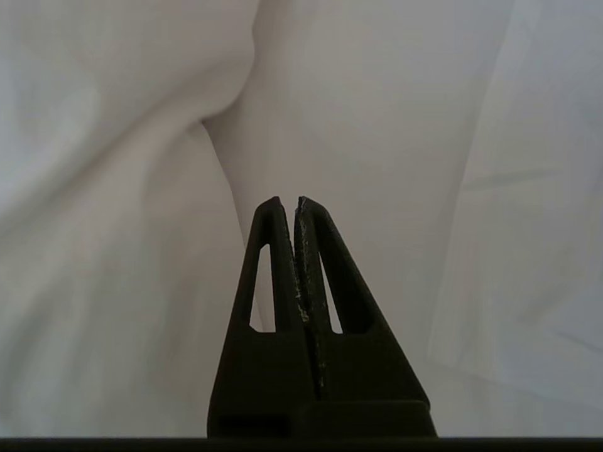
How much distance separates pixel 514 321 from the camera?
0.596 ft

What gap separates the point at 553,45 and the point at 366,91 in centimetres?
8.2

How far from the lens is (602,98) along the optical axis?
173mm

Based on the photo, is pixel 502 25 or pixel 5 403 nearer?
pixel 5 403

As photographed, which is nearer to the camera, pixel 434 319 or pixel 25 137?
pixel 25 137

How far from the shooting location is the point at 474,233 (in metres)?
0.193

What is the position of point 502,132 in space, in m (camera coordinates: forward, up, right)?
(0.195, 0.043, 0.092)

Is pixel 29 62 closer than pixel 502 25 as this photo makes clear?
Yes

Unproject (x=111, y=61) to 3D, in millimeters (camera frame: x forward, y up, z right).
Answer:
(151, 64, -74)

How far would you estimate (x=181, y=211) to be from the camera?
0.553 ft

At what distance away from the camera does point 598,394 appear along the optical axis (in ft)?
0.556

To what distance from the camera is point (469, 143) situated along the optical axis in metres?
0.202

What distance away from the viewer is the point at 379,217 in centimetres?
20.9

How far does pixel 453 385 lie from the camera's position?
0.630 feet

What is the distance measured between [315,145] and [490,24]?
10.1 centimetres

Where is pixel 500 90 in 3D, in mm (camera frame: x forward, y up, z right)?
(200, 64, 93)

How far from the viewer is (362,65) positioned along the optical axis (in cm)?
21.1

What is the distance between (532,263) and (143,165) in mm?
167

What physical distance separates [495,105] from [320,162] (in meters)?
0.086

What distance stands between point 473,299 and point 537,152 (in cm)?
7.0

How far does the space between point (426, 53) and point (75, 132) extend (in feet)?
0.547
